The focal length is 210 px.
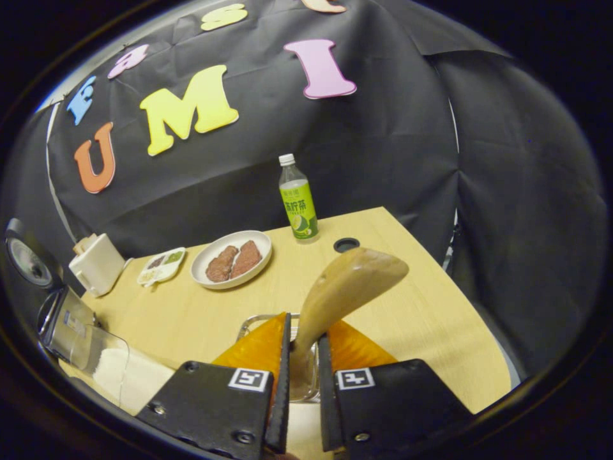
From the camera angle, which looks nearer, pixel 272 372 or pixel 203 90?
pixel 272 372

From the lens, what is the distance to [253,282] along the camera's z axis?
0.368 meters

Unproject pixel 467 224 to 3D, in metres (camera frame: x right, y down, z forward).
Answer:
(0.644, -0.029, 0.633)

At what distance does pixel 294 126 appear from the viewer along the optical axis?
0.532 meters

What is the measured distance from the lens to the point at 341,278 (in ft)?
0.247

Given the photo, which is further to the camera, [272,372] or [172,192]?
[172,192]

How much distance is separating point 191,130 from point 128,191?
0.364 meters

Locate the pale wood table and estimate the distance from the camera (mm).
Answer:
(421, 319), 208 mm

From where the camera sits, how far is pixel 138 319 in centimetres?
29.9

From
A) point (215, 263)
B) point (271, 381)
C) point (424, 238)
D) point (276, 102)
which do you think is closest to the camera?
point (271, 381)

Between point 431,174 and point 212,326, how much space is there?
80.3 centimetres

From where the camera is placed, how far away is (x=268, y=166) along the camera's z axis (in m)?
0.581

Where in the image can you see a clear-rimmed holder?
(251, 321)

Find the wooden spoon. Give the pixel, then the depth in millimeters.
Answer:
(346,284), 74 millimeters

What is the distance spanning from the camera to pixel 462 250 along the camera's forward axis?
2.312 ft

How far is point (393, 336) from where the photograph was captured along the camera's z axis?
0.201m

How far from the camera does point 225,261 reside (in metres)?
0.431

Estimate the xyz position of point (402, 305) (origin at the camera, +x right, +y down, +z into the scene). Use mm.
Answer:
(132, 115, 241)

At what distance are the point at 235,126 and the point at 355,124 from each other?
14.31 inches

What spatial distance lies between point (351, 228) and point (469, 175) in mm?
544
